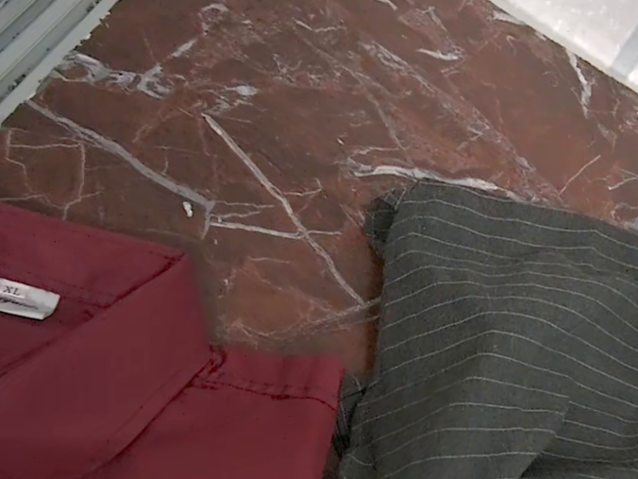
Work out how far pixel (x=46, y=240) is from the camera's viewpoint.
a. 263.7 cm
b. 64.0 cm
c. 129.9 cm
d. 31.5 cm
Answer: d.
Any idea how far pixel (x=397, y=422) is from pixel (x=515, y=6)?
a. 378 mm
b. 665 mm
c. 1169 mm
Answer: a.
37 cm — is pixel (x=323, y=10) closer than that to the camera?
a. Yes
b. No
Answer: b.
